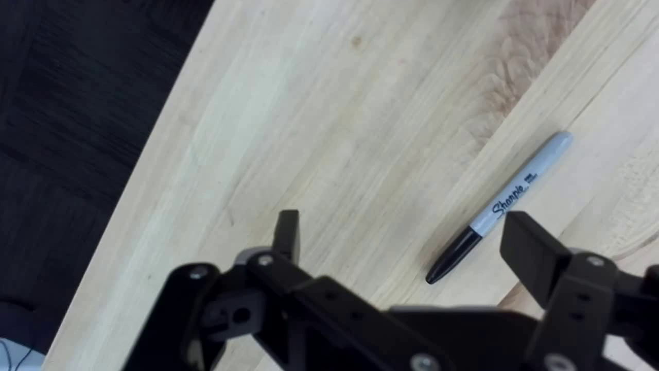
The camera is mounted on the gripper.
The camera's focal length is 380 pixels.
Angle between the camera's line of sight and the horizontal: 73°
